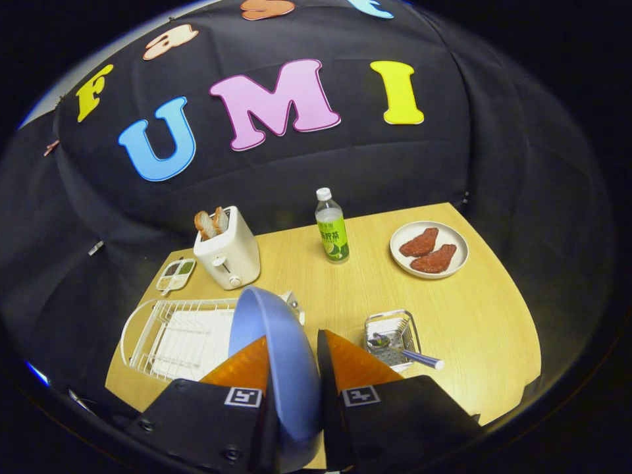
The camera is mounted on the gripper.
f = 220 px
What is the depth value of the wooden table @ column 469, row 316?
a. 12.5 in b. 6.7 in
a
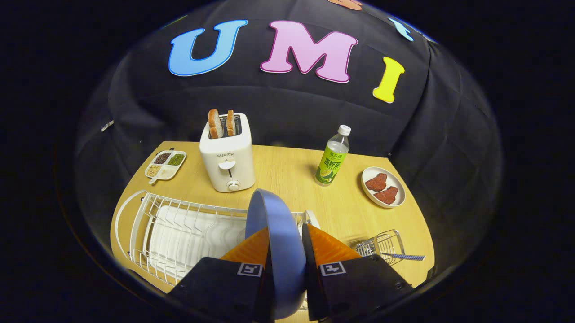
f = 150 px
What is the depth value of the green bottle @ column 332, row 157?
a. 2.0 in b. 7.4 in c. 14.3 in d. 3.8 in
c
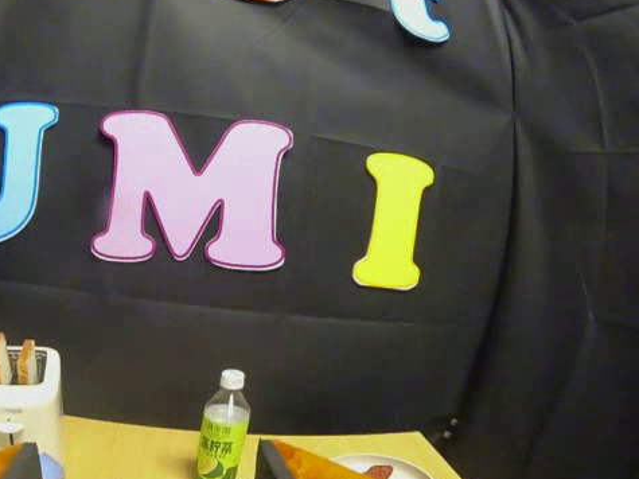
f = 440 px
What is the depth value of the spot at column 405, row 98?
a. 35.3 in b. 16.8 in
a
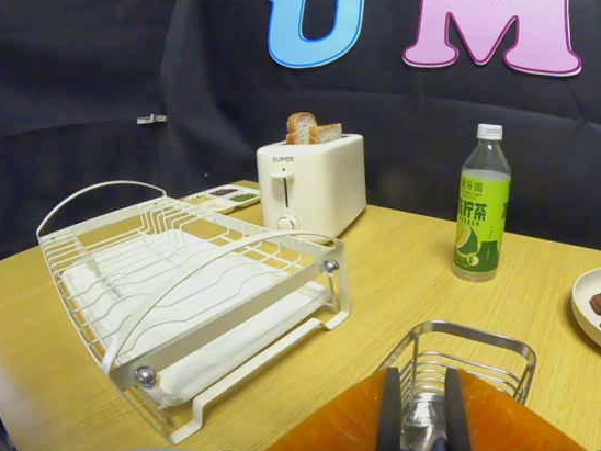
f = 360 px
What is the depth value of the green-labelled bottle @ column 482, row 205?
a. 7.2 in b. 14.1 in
b
